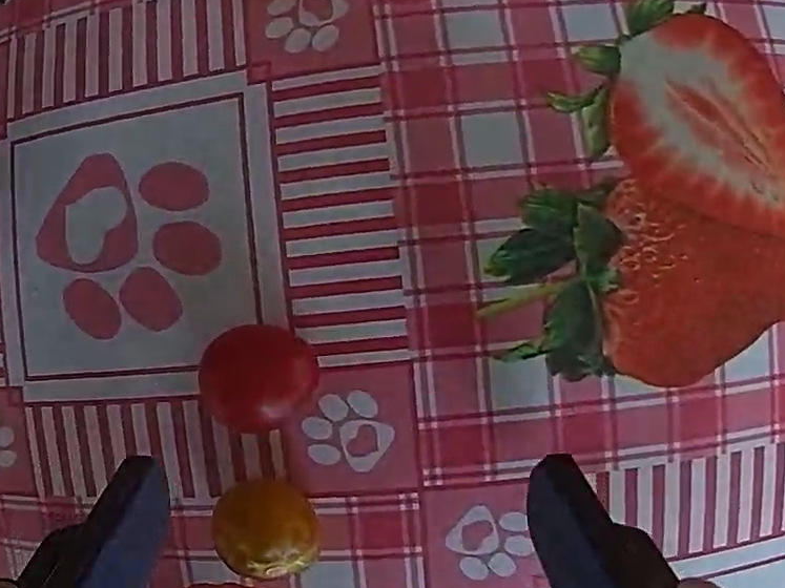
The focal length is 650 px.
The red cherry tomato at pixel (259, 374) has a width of 2.4 centimeters.
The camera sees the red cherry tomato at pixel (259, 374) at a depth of 12.6 centimeters.
